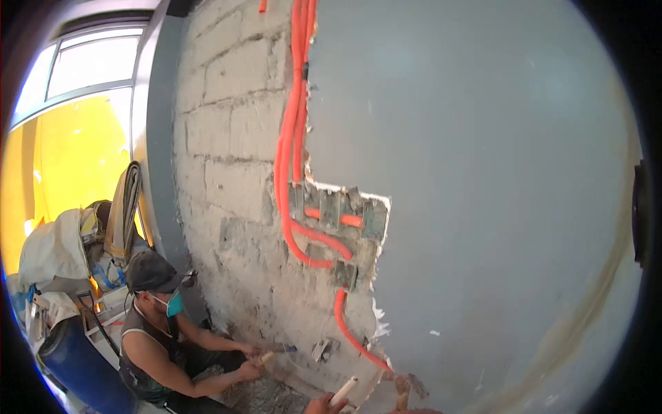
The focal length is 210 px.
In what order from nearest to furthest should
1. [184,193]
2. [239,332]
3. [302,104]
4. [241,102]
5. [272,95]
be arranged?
[302,104], [272,95], [241,102], [184,193], [239,332]

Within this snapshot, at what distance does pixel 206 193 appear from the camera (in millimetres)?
813

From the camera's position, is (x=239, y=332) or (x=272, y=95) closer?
(x=272, y=95)

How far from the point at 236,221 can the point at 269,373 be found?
1.004 meters

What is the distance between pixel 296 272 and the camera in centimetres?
69.2

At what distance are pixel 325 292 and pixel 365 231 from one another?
254 mm

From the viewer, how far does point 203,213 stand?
2.867 feet

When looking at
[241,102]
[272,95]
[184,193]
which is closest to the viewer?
[272,95]

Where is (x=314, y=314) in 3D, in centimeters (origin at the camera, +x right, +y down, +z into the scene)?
(-3.1, 33.9, 66.2)

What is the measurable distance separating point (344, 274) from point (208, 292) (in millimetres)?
1127

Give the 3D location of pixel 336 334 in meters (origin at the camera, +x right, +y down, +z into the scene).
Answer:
(0.042, 0.410, 0.641)

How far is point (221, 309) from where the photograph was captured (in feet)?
4.003

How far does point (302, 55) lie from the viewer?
42.2 cm

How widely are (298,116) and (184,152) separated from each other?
2.445ft

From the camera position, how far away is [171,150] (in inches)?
36.51

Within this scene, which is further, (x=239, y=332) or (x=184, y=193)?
(x=239, y=332)

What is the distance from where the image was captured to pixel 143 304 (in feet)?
1.585

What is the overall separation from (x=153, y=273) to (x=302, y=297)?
1.699 feet

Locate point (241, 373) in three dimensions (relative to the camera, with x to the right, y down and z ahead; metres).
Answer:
(-0.354, 0.686, 0.671)

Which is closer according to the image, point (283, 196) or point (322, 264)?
point (283, 196)

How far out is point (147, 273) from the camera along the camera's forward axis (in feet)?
1.588

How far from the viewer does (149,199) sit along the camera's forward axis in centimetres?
93.4

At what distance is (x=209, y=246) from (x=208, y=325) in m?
0.876
